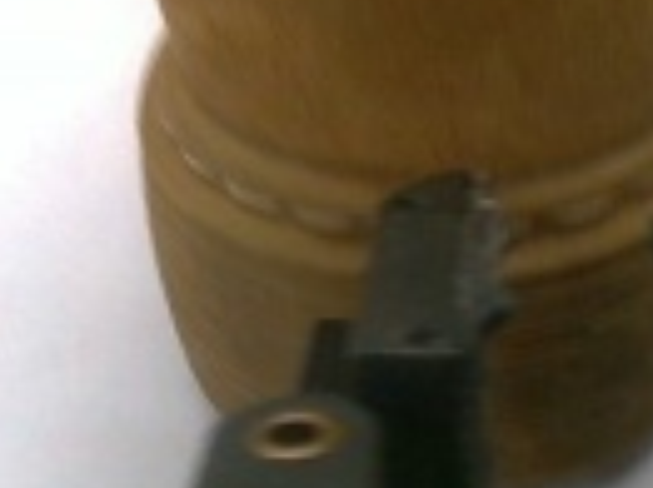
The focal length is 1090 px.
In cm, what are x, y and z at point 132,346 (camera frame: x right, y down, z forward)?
(-2.9, 1.6, 17.6)

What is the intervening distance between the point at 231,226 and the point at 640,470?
69mm

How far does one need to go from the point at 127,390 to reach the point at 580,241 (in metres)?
0.08

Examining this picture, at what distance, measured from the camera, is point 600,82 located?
4.50 inches

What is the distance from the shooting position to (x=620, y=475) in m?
0.15

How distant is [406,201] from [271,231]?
28mm

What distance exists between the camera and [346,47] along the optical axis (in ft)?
0.38

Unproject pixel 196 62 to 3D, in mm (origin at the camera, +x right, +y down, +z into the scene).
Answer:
(-14, -21, 127)

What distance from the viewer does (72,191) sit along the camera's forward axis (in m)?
0.20

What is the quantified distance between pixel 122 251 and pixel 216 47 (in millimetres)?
75

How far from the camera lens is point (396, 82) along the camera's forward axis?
114 mm

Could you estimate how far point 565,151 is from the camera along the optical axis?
0.12 meters

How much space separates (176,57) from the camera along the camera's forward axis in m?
0.13

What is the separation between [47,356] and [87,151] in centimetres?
4.7

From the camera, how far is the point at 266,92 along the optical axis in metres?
0.12

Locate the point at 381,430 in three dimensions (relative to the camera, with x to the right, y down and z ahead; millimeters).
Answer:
(4, 12, 72)

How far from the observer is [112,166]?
205 mm

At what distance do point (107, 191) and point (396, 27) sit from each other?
0.329ft
